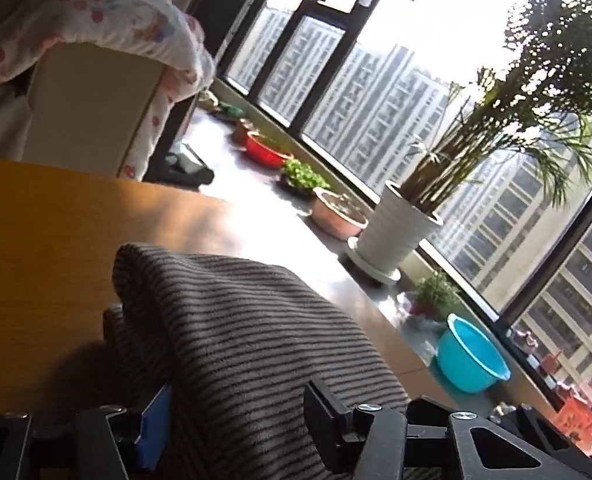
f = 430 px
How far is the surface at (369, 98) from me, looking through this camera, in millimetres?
2747 mm.

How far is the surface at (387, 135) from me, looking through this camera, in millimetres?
2643 mm.

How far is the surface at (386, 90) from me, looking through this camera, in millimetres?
2648 mm.

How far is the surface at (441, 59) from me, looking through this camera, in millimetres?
2327 mm.

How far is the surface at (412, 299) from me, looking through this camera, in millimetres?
2054 mm.

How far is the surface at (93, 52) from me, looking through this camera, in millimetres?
629 mm.

